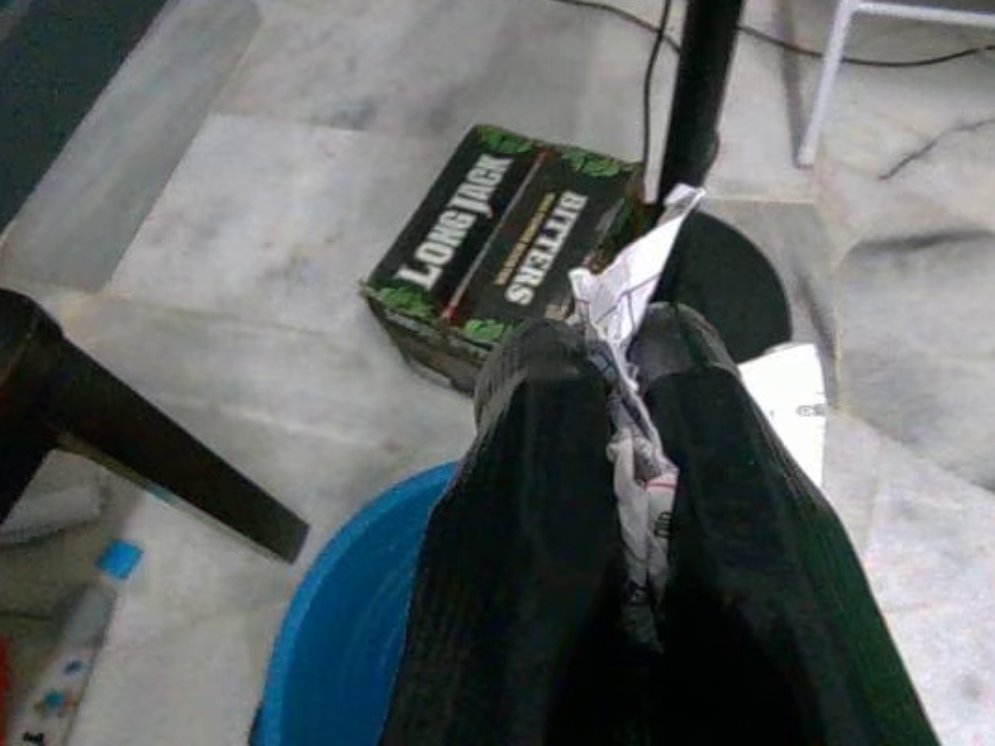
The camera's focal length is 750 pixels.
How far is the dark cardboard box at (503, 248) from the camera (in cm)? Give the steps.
Real span ~ 24.7 cm
Edges: (425, 363), (573, 146)
Span in pixels = sqrt((573 - 425)**2 + (363 - 146)**2) = 263 px
Depth = focal length * real span / span in pixels = 750 * 24.7 / 263 = 70.4 cm
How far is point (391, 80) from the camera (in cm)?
97.2
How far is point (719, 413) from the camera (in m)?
0.068
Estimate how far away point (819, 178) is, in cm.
87.3
